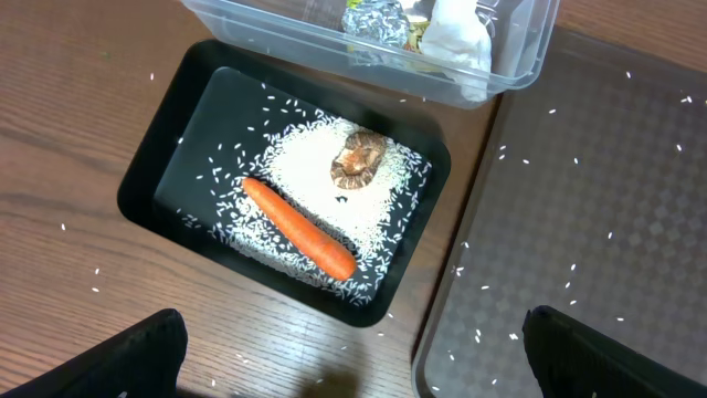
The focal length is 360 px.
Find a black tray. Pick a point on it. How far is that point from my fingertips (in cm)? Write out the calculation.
Where the fingertips would meet: pixel (352, 326), depth ≈ 9.5 cm
Black tray: pixel (212, 55), depth ≈ 36.2 cm
Forward = object depth - fingertip depth = 36.2 - 9.5 = 26.7 cm
Right of the fingertips ≈ -14.5 cm
Down from the fingertips ≈ -18.0 cm
Straight-line distance = √(forward² + right² + down²) = √(26.7² + (-14.5)² + (-18.0)²) = 35.3 cm
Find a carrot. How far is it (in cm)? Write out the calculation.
Pixel: (315, 243)
Opposite edges: (243, 182), (351, 273)
Span in the image = √((351 - 243)² + (273 - 182)²) = 141 px
Actual span ≈ 13.7 cm
Depth = focal length × actual span / span in the image = 360 × 13.7 / 141 = 35.0 cm
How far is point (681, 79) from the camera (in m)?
0.368
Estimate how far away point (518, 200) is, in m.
0.362
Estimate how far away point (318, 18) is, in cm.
37.5
